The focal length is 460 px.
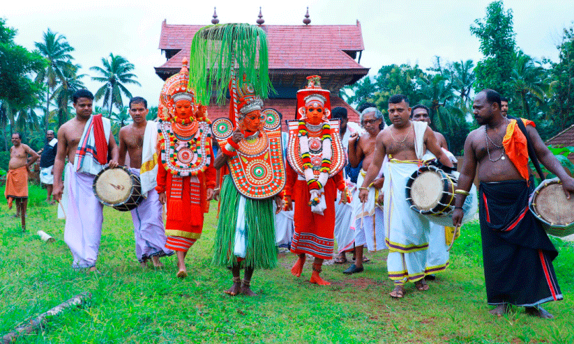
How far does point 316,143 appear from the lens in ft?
17.8

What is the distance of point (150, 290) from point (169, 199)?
1329mm

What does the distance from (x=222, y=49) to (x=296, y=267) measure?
109 inches

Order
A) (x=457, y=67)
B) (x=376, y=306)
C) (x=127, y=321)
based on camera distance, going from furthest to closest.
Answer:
(x=457, y=67) → (x=376, y=306) → (x=127, y=321)

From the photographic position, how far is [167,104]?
18.6ft

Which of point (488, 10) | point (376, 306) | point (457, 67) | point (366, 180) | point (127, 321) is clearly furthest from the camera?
point (457, 67)

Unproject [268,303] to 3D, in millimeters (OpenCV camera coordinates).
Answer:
(-179, 1302, 4539)

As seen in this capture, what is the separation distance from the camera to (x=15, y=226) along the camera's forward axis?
10109mm

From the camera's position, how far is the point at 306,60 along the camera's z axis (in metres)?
16.7

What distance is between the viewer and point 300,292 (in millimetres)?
5086

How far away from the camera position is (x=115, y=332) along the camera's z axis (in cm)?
334

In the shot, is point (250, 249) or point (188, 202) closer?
point (250, 249)

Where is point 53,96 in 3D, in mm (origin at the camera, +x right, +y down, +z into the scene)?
(-23092, -7479, 45531)

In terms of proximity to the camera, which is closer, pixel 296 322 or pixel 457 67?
pixel 296 322

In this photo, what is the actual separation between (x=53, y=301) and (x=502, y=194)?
4008 millimetres

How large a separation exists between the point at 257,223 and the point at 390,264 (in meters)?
1.56

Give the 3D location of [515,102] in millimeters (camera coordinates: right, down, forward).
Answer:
(15968, -4893, 32156)

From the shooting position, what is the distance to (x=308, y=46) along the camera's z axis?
1791 centimetres

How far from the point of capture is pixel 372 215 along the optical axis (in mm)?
6176

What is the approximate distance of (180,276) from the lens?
532 cm

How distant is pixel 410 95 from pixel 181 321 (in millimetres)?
39986

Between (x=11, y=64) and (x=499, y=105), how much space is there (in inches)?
917

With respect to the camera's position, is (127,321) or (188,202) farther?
(188,202)
